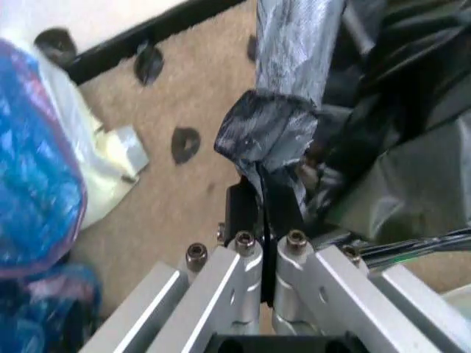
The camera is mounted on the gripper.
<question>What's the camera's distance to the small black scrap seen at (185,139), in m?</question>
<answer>approx. 0.493m</answer>
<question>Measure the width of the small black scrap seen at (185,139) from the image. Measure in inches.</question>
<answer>approx. 2.3in</answer>
